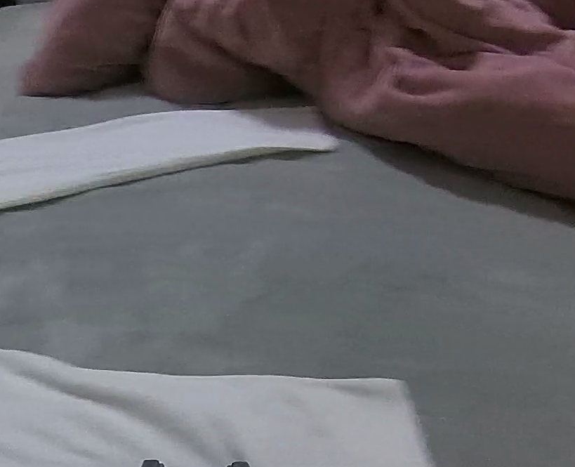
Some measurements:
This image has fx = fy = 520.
Comparing point column 438, row 200 and point column 19, row 105, the more distant object is point column 19, row 105.
Of point column 554, row 374 and point column 446, row 172, the one nearer the lens is point column 554, row 374.
The camera is separated from point column 85, row 333 by 8.2 inches.
The camera sees point column 213, row 38 at a depth of 16.9 inches.
